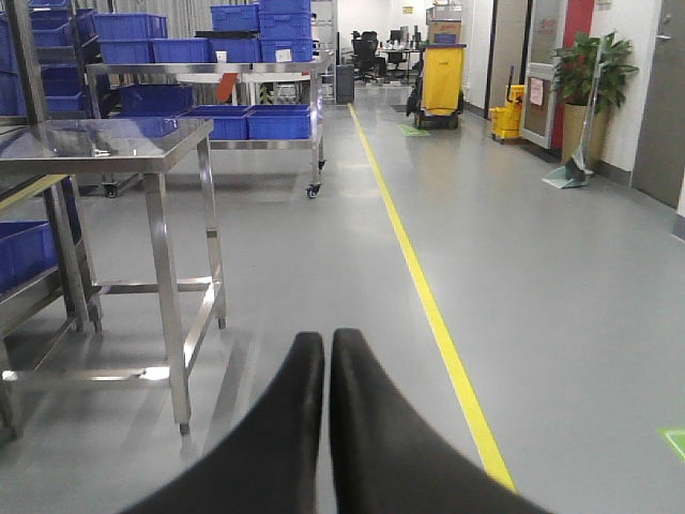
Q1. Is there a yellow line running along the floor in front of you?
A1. Yes, a yellow line runs along the grey floor.

Q2. How far from the camera would you say the surface at (370, 356) is? Report lengths in m. Roughly is fine. Number only.
A2. 0.1

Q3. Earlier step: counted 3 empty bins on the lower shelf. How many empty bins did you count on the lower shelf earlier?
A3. 3 empty bins

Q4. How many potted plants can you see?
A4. One

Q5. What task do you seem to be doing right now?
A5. I seem to be moving through a work area with nothing being handled, but the exact task isn't clear.

